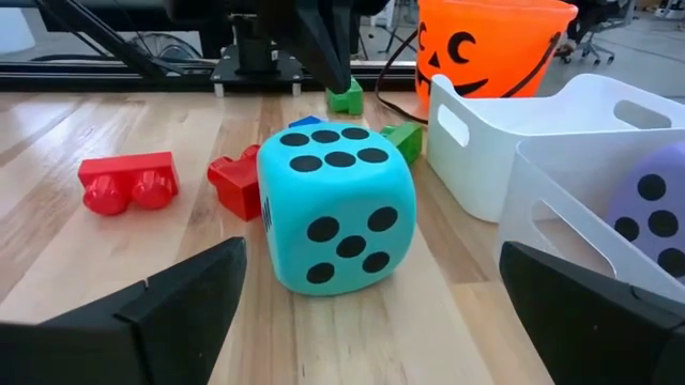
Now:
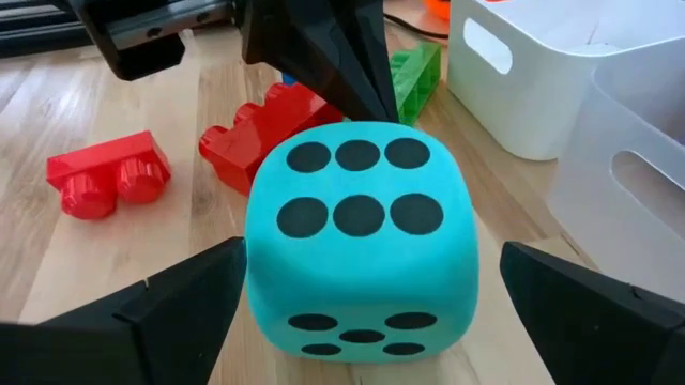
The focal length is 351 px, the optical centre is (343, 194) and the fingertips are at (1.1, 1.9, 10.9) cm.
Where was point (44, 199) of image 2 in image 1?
[67, 195]
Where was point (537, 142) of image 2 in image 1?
[487, 205]
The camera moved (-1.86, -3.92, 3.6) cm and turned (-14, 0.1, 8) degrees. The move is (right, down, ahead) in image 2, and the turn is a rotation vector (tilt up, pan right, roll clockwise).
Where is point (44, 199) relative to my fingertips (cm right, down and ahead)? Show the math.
Same point in image 1: (67, 195)
Lens distortion: small
With the camera's turn undone = (67, 195) rotated by (14, -0.1, -8) degrees = (58, 148)
Disparity in y = 148 - 199 = -51 px
Pixels from centre = 148 - 194 = -46 px
Depth = (focal length · move down - pixels from centre · move ahead) / disparity = (351 · (-3.92) - (-46) · 3.6) / (-51) = (-1375.92 - (-165.6)) / (-51) = -1210.32 / (-51) = 23.7 cm
Right of the camera ≈ -20.4 cm
Down from the camera ≈ 0.4 cm
From the fingertips = (right, down, depth) - fingertips = (-20.4, 0.4, 23.7) - (1.1, 1.9, 10.9) = (-21.5, -1.5, 12.8) cm
Would closing now pinch that exact spot? no
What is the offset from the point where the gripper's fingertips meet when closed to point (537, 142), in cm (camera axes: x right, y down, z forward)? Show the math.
Same point in image 1: (487, 205)
Lens distortion: small
With the camera's turn undone = (487, 205) rotated by (14, -0.1, -8) degrees = (485, 97)
Disparity in x = 485 - 537 = -52 px
Pixels from centre = 485 - 343 = 142 px
Depth = (focal length · move right - pixels from centre · move ahead) / disparity = (351 · (-1.86) - 142 · 3.6) / (-52) = (-652.86 - 511.2) / (-52) = -1164.06 / (-52) = 22.4 cm
Right of the camera ≈ 12.6 cm
Down from the camera ≈ -3.3 cm
From the fingertips = (right, down, depth) - fingertips = (12.6, -3.3, 22.4) - (1.1, 1.9, 10.9) = (11.5, -5.2, 11.5) cm
Would closing now pinch that exact spot? no
